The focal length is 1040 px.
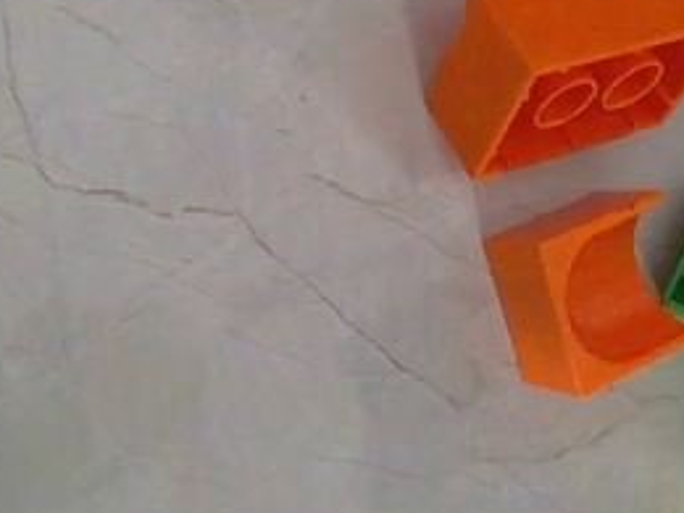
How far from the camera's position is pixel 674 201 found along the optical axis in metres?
0.229

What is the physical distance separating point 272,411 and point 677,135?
11.0 centimetres

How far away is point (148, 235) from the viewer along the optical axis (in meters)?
0.179

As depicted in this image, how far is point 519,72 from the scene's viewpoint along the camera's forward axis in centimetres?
17.1

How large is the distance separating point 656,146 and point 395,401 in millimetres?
82

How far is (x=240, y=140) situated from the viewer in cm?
18.6

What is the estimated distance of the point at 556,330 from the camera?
0.639ft

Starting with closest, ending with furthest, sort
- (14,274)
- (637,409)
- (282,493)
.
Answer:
(14,274), (282,493), (637,409)

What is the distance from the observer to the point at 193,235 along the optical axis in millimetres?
183

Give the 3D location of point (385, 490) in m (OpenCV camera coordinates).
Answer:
(0.008, 0.045, 0.201)

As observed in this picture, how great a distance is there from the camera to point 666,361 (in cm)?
23.0

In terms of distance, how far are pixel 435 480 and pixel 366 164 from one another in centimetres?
6.4

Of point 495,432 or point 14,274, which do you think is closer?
point 14,274

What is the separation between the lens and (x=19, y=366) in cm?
17.1

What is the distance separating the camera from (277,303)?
0.190 metres

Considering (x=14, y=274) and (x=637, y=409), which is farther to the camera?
(x=637, y=409)

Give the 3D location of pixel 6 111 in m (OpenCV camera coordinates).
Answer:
(-0.055, -0.024, 0.168)

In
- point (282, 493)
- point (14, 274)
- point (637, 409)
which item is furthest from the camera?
point (637, 409)

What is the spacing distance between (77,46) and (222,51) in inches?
1.01

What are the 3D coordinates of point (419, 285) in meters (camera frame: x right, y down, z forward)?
(0.015, 0.006, 0.202)

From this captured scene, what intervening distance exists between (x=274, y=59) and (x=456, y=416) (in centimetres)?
7.9

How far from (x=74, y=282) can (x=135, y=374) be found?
0.019 m

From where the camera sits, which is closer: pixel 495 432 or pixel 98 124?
pixel 98 124
